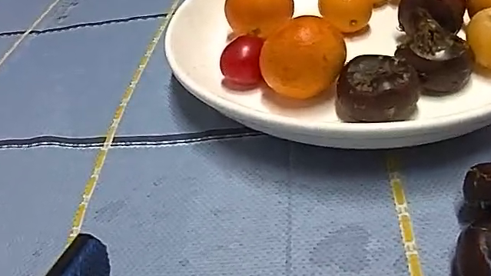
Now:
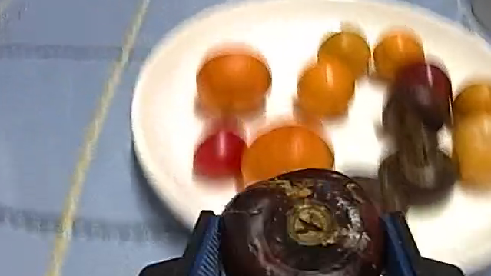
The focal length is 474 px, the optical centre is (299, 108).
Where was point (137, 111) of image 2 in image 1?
[171, 43]
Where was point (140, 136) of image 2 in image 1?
[175, 62]
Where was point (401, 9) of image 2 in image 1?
out of view
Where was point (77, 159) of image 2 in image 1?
[123, 94]
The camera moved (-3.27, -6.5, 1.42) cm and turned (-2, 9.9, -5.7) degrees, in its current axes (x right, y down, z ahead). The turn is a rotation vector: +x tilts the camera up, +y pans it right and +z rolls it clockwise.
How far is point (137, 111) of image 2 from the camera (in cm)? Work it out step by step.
Same point in image 1: (171, 43)
Lens distortion: too large to triangulate
Depth: about 25.0 cm
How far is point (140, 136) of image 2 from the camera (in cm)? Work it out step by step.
Same point in image 1: (175, 62)
Lens distortion: too large to triangulate
Depth: about 23.5 cm
